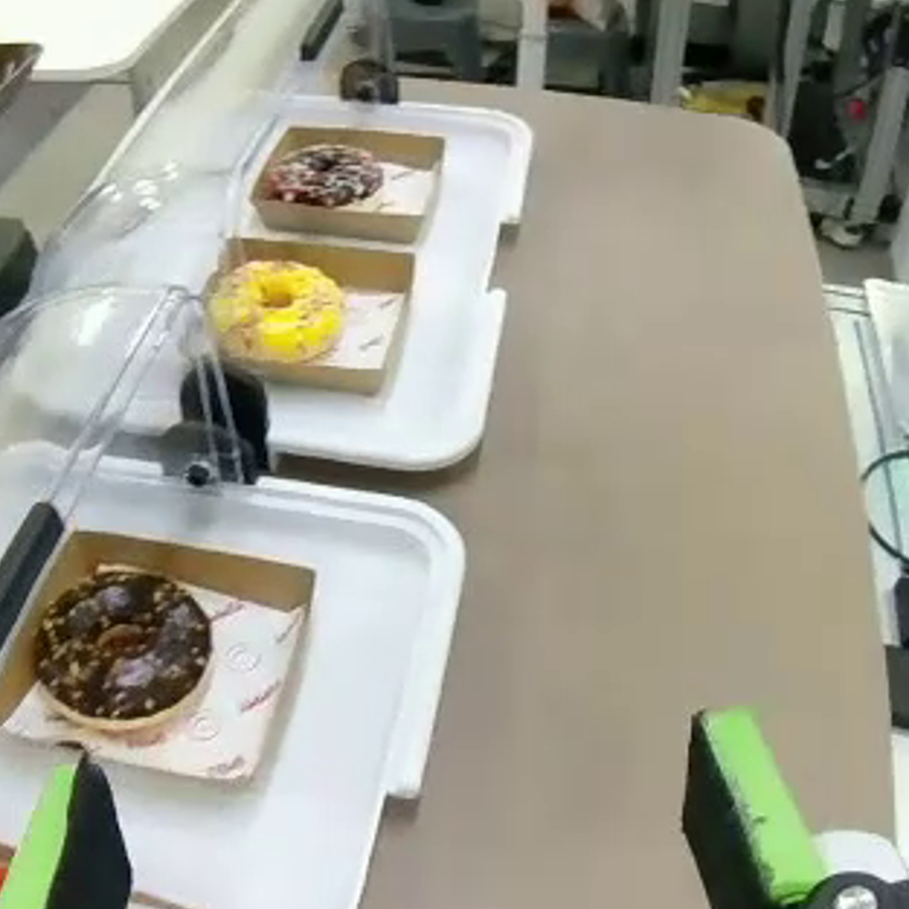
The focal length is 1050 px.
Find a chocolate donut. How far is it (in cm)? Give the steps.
Pixel: (123, 646)
Edges: (36, 644), (210, 644)
Apparent span = 210 - 36 = 174 px
Real span ≈ 8.9 cm
Distance from the camera = focal length * real span / apparent span = 1050 * 8.9 / 174 = 53.7 cm
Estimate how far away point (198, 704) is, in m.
0.524
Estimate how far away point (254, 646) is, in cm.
55.0
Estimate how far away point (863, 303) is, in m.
0.989
